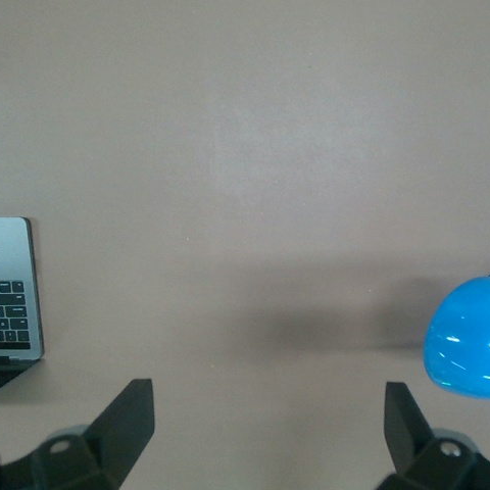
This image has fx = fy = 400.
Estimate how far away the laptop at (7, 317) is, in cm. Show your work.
Physical span ≈ 22.8 cm
Edges: (7, 217), (7, 382)
Span in pixels = 382 - 217 = 165 px
Distance = focal length · physical span / span in pixels = 400 · 22.8 / 165 = 55.3 cm
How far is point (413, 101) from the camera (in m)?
0.53
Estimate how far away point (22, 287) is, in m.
0.56
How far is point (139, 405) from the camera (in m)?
0.14
